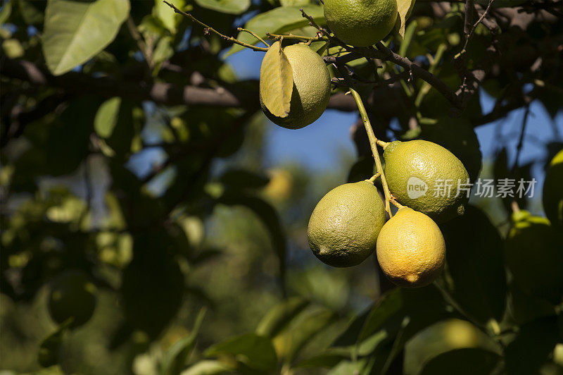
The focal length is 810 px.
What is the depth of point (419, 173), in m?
0.63
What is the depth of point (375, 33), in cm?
61.1
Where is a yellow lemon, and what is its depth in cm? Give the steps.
Location: (411, 249)
Edge pixels: (405, 207), (415, 287)
Apparent span = √((415 - 405)² + (287 - 207)²) = 81 px
Real span ≈ 6.0 cm
Depth = focal length × real span / apparent span = 810 × 6.0 / 81 = 60.0 cm
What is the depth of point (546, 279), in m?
0.84
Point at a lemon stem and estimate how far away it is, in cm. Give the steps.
Location: (369, 138)
Edge pixels: (343, 66), (392, 216)
Apparent span = √((392 - 343)² + (216 - 66)²) = 158 px
Real span ≈ 12.3 cm
Depth = focal length × real span / apparent span = 810 × 12.3 / 158 = 63.1 cm
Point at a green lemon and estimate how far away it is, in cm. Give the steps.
Location: (426, 178)
Edge pixels: (386, 146), (464, 208)
Apparent span = √((464 - 386)² + (208 - 146)²) = 100 px
Real span ≈ 7.8 cm
Depth = focal length × real span / apparent span = 810 × 7.8 / 100 = 63.2 cm
